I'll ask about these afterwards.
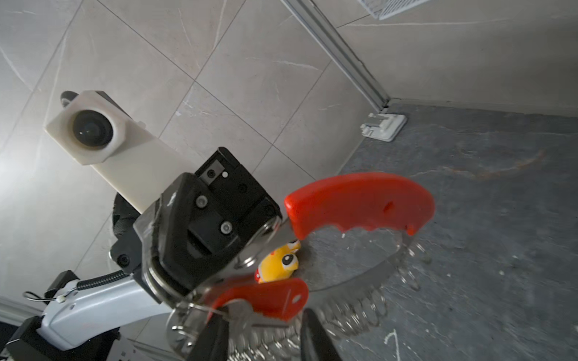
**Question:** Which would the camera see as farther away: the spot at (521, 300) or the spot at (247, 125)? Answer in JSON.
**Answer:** {"result": "spot at (247, 125)"}

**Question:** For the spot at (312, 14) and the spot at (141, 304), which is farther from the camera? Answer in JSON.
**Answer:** {"result": "spot at (312, 14)"}

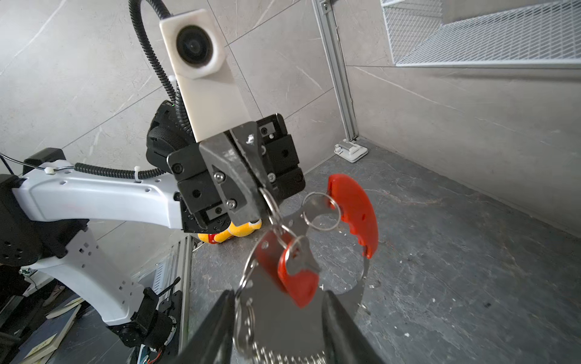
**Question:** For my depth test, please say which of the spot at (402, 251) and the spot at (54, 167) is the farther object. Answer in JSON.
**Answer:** {"result": "spot at (402, 251)"}

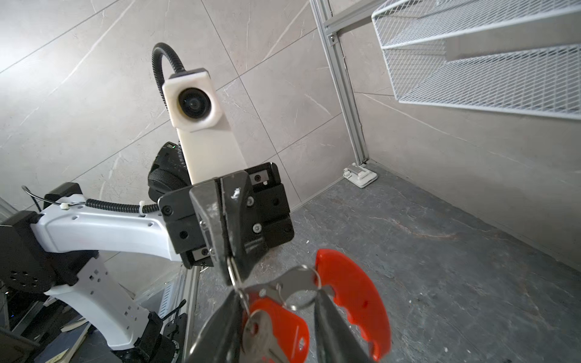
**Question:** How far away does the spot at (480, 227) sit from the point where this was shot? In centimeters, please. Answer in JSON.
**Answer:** {"result_cm": 40.5}

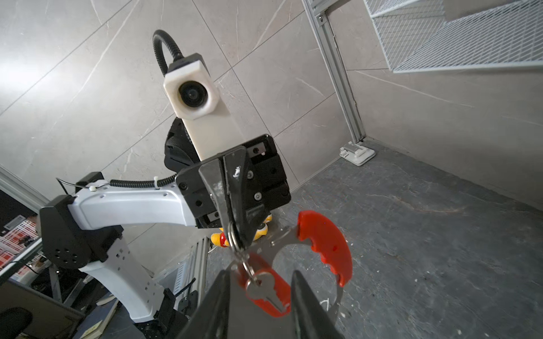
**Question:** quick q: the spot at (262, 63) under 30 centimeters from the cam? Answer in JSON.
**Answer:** {"result": false}

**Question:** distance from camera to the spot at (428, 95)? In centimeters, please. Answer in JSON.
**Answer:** {"result_cm": 40.1}

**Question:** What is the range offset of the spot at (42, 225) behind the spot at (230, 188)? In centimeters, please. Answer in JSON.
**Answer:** {"result_cm": 14.0}

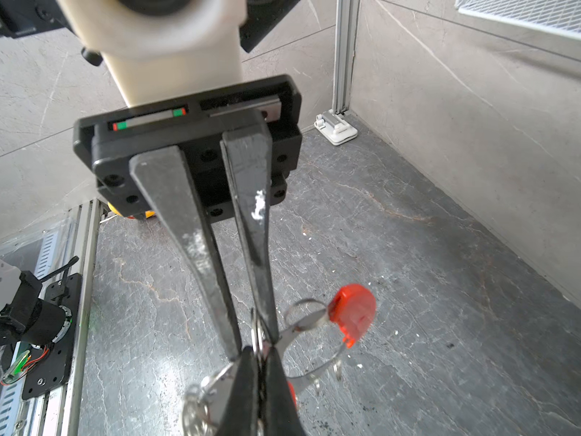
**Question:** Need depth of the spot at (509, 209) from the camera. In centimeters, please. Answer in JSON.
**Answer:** {"result_cm": 42.9}

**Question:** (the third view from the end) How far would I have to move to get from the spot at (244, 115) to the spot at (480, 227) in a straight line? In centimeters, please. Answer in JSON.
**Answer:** {"result_cm": 62.6}

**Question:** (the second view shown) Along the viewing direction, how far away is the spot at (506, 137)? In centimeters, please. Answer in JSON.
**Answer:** {"result_cm": 35.0}

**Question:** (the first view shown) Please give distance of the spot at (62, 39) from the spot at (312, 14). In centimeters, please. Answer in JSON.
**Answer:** {"result_cm": 55.3}

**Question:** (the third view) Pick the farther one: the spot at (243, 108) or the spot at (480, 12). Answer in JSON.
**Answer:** {"result": "spot at (243, 108)"}

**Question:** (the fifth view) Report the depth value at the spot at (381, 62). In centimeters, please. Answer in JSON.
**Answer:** {"result_cm": 55.7}

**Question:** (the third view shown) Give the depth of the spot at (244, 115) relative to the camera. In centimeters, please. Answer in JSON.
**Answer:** {"result_cm": 63.6}

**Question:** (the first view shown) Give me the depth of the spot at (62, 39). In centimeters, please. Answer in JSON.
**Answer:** {"result_cm": 46.6}

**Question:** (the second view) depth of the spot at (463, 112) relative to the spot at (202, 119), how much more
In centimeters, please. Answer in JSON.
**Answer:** {"result_cm": 23.5}

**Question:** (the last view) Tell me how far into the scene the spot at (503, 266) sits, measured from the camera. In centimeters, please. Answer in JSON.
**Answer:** {"result_cm": 40.9}

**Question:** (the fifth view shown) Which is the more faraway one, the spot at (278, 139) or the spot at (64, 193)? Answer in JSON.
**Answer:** {"result": "spot at (64, 193)"}

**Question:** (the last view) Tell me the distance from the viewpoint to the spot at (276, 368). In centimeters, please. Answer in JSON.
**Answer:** {"result_cm": 7.8}

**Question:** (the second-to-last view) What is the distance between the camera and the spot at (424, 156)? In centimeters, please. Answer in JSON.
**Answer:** {"result_cm": 50.1}

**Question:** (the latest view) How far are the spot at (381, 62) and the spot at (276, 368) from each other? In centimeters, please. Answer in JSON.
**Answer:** {"result_cm": 63.1}

